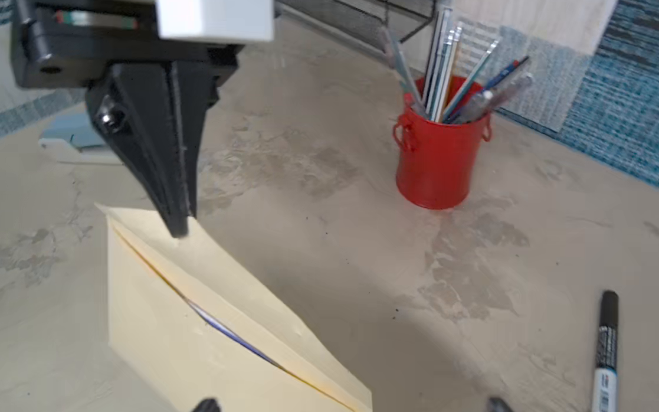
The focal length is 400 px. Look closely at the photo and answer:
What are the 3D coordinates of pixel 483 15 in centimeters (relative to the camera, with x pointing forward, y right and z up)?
(58.1, 23.3, 26.6)

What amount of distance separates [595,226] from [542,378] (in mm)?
206

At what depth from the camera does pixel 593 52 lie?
499 millimetres

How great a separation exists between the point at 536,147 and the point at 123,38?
53.0cm

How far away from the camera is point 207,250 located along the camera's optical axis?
23.1cm

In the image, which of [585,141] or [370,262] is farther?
[585,141]

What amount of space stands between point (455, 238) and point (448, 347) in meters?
0.125

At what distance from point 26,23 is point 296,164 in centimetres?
37.6

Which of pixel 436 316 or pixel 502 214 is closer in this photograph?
pixel 436 316

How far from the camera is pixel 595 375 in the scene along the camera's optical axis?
33.6 cm

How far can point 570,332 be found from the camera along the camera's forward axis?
14.69 inches

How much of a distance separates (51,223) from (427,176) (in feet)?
1.457

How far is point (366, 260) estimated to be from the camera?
437 mm

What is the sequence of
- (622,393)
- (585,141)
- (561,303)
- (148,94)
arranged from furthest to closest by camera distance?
(585,141) > (561,303) > (622,393) > (148,94)

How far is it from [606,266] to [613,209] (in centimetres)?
8.9

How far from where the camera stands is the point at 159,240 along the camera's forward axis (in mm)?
234

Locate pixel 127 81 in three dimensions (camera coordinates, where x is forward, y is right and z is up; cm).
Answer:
(20.1, -9.8, 5.7)

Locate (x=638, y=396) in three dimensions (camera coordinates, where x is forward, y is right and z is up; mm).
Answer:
(333, 270, -155)

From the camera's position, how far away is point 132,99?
0.203 meters

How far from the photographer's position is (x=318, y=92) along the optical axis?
0.659 m

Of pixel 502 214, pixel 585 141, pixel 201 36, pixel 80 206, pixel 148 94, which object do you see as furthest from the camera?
pixel 585 141

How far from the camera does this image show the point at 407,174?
0.473 m

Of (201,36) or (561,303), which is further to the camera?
(561,303)
